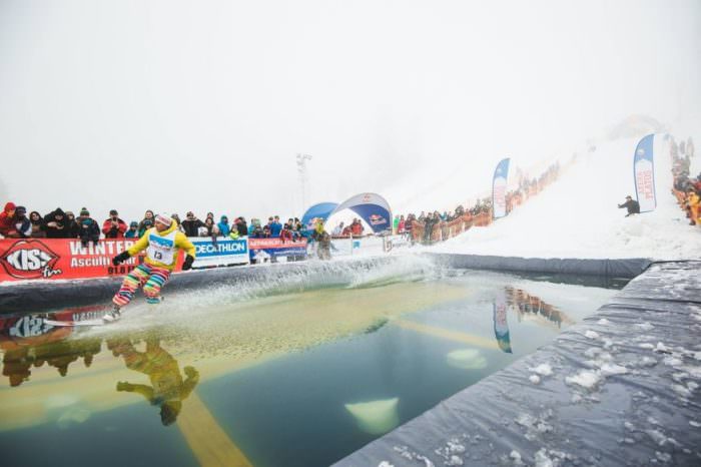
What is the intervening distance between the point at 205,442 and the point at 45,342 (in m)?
3.68

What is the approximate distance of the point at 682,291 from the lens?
3600mm

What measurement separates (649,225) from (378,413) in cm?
1419

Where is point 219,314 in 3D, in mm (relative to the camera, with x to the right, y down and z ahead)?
(-2256, 1392, 5316)

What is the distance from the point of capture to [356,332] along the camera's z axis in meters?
4.07

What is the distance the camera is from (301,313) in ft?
17.2

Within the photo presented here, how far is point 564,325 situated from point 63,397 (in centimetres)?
538

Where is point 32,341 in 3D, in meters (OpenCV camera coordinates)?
(-4.17, 1.41, 4.04)

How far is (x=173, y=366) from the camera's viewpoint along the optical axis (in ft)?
10.1

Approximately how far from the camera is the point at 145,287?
5168 millimetres

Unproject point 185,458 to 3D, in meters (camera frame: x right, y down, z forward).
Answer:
(-0.95, 1.29, 1.77)

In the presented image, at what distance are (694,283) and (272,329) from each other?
18.4 feet

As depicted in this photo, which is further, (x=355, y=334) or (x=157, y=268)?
(x=157, y=268)

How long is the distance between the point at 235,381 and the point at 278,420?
2.68 feet

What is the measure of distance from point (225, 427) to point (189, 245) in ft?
13.9

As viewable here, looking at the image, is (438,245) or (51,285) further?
(438,245)

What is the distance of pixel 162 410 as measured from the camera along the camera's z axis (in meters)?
2.29

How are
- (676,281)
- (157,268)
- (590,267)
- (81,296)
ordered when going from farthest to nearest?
(590,267)
(81,296)
(157,268)
(676,281)

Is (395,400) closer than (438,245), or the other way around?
(395,400)

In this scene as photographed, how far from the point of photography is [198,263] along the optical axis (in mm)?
9359

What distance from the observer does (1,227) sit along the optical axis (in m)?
6.80

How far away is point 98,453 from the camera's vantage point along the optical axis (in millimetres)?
1869

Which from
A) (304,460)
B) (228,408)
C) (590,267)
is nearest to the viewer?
(304,460)
